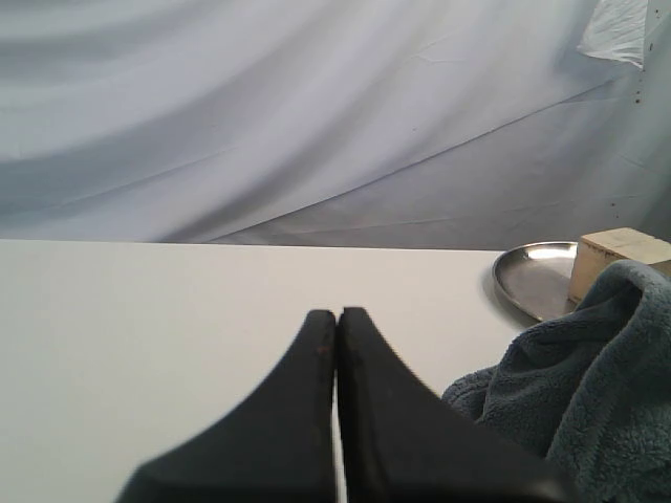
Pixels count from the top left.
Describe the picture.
A mostly empty white table holds a crumpled blue-grey cloth and a silver dish with a tan block at the right, with a white sheet hanging behind and dark gripper fingers in the foreground.

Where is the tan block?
On the round metal dish

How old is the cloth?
I can't tell its age from the photo.

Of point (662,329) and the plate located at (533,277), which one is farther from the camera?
The plate located at (533,277)

